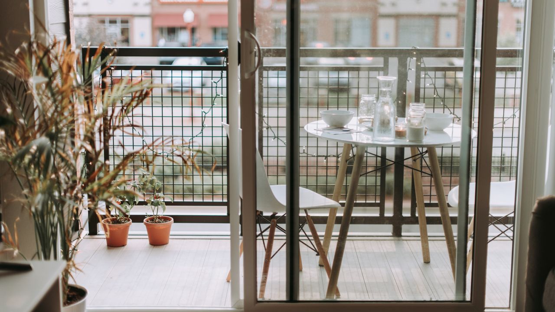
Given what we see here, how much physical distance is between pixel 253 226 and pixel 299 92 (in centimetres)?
61

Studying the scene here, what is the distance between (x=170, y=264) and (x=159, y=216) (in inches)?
18.9

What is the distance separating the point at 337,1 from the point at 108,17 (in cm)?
603

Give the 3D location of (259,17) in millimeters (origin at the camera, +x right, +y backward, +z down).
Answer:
(-73, -2229, -565)

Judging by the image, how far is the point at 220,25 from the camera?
10.3 meters

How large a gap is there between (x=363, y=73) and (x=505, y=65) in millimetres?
608

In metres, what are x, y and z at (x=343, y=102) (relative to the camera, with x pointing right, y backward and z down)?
(0.27, -2.29, -0.22)

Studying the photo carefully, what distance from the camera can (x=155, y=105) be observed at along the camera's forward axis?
12.8ft

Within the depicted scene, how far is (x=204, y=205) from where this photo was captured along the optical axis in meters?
3.92

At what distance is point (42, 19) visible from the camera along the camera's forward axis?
7.47 ft

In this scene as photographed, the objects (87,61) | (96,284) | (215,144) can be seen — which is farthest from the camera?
(215,144)

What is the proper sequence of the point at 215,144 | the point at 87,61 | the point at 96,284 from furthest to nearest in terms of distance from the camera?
the point at 215,144 → the point at 96,284 → the point at 87,61

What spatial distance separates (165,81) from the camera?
394cm

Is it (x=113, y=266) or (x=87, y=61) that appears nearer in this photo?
(x=87, y=61)

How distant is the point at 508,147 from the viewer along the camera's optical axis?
2.35 metres

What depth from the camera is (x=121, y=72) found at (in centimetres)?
377

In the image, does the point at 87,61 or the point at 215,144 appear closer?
the point at 87,61

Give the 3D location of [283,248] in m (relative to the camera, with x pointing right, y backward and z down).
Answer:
(0.03, -2.40, 0.41)

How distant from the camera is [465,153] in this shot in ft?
7.68

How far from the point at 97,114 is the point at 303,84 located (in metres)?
0.83

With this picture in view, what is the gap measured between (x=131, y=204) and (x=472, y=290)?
207 cm

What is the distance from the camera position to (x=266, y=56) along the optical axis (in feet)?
7.42

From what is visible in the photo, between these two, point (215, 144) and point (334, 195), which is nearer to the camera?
point (334, 195)
